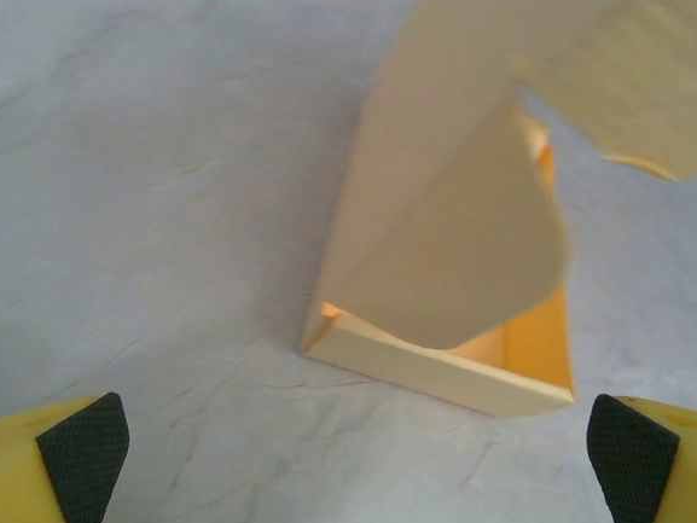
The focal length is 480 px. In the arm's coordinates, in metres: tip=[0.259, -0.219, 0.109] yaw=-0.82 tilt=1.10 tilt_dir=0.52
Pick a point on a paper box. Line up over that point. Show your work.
Paper box: pixel (439, 368)
Spot straight below the gripper: (248, 483)
Gap right in the image ≈ 0.060 m
Gap up in the image ≈ 0.038 m
Image right, in the arm's axes = (cos(yaw), sin(yaw)) = (cos(-0.82), sin(-0.82)) = (0.682, -0.731)
Image up, in the arm's axes = (-sin(yaw), cos(yaw)) = (0.731, 0.682)
Move = gap right * image right + gap up * image up = 0.060 * (0.682, -0.731) + 0.038 * (0.731, 0.682) = (0.069, -0.018) m
Target = tip + move = (0.259, -0.219) + (0.069, -0.018) = (0.328, -0.237) m
Length of the move = sqrt(0.069^2 + (-0.018)^2) = 0.071 m
Lined up before moving (within 0.02 m)? 0.071 >= 0.02, so no
